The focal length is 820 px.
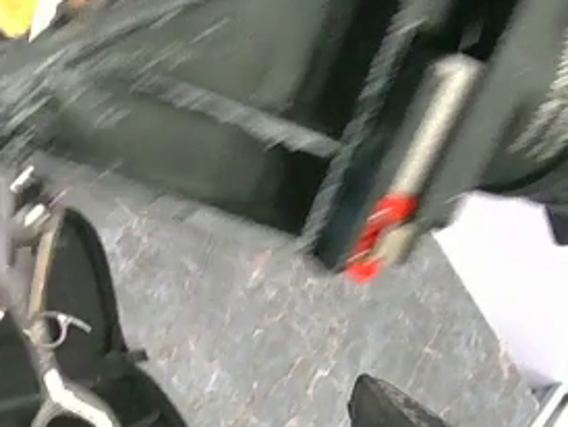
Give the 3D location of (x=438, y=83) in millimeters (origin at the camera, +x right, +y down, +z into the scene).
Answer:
(29, -25, 167)

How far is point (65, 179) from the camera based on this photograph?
0.166m

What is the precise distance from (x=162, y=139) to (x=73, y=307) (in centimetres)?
35.9

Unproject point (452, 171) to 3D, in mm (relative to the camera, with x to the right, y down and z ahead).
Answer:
(34, -8, 175)

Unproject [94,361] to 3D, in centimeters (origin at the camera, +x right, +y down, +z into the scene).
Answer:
(-12.0, 9.4, 49.9)

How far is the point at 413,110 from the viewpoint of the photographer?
16.8cm

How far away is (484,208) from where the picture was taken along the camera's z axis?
2.760 feet

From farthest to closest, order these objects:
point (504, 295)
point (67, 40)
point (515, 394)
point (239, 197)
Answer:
point (504, 295)
point (515, 394)
point (239, 197)
point (67, 40)

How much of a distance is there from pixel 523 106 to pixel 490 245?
0.682 m

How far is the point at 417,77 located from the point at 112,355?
384 millimetres

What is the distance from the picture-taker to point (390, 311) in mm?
739

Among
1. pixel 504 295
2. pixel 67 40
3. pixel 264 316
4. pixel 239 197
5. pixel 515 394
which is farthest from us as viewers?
pixel 504 295

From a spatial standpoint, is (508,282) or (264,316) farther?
(508,282)

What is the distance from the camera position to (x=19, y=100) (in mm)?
156

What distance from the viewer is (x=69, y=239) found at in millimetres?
525

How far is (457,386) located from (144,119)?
2.104 feet

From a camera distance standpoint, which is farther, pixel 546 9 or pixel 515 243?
pixel 515 243

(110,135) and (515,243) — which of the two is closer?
(110,135)

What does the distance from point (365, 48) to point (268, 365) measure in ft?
1.521

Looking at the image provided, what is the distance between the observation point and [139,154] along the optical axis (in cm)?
17.1

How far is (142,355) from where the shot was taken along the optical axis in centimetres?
53.2

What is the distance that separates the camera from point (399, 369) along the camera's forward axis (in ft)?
2.336

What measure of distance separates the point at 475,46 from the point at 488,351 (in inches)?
26.77
